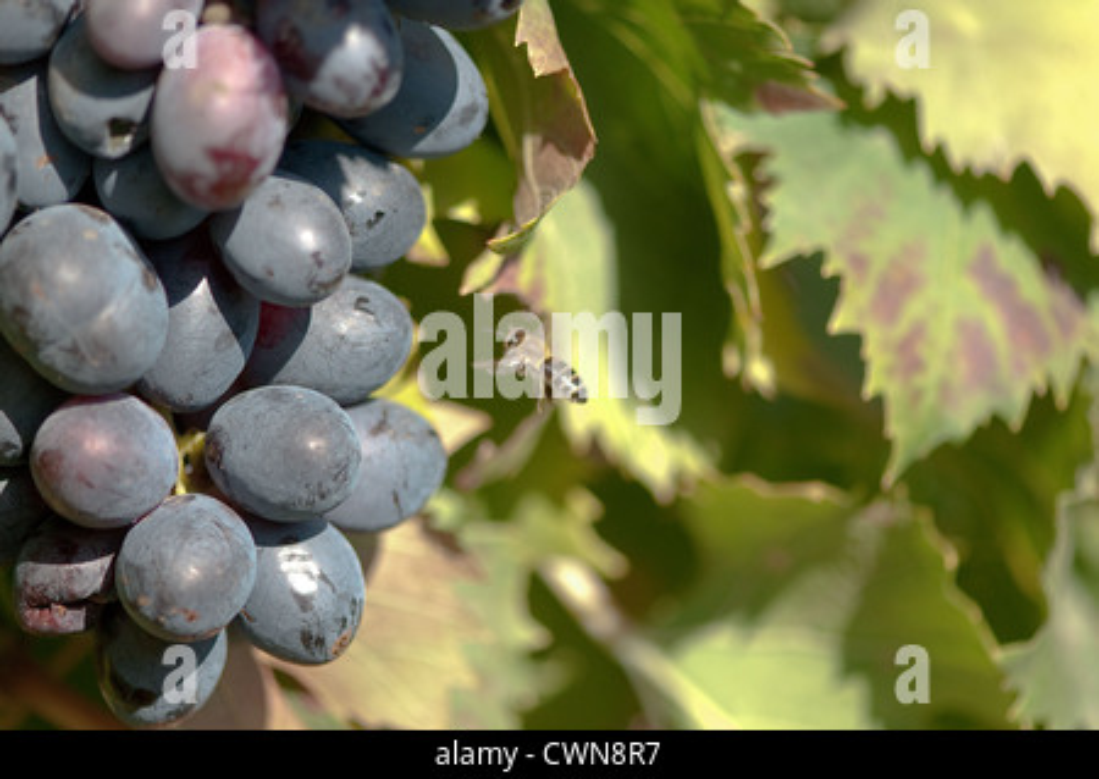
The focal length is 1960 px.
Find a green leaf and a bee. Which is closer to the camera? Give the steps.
Green leaf: pixel (919, 279), depth ≈ 32.2 cm
Bee: pixel (543, 365), depth ≈ 26.9 cm
Depths: 26.9 < 32.2
Closer to the camera: bee
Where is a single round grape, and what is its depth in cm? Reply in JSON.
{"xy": [221, 118], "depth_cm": 21.8}
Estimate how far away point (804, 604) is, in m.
0.352
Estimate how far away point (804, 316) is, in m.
0.337
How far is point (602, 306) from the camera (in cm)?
30.4
